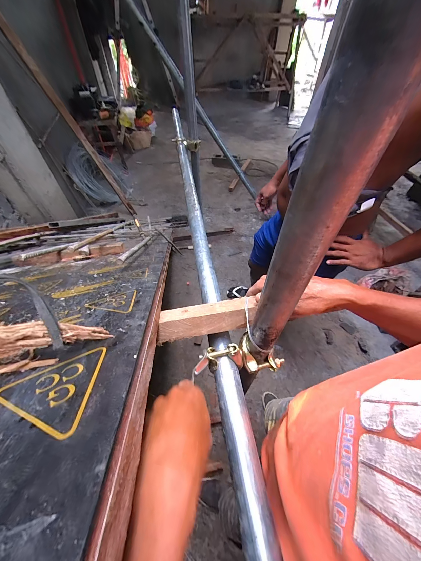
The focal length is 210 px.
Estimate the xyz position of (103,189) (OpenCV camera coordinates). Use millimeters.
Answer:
(-1102, -941, 2190)

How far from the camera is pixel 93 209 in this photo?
2.141 metres

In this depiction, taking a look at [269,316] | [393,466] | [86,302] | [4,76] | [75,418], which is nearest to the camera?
[75,418]

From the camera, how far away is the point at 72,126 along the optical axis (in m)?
1.441

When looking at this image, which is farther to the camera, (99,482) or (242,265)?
(242,265)

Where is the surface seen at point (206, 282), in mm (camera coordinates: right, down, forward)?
(-10, 5, 507)

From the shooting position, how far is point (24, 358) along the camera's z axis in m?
0.187

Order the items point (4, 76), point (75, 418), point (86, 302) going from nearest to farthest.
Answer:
point (75, 418) < point (86, 302) < point (4, 76)

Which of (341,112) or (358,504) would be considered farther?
(358,504)

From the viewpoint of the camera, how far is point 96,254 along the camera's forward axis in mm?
786

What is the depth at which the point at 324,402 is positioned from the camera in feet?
1.139

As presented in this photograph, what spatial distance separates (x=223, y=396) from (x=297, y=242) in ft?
0.970

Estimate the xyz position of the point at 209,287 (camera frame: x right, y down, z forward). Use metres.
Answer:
(-0.003, 0.017, 0.499)

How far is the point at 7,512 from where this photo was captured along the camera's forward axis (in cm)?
9.3

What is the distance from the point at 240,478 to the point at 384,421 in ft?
0.679

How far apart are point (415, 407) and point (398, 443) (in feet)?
0.115

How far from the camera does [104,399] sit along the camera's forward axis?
0.147 meters

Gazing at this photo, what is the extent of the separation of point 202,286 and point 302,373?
1.154 metres

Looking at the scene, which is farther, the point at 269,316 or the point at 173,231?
the point at 173,231

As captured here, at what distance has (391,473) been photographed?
0.178m

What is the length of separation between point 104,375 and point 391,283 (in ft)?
7.027

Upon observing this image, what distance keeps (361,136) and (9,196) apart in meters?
1.736

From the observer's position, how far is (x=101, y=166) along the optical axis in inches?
67.60
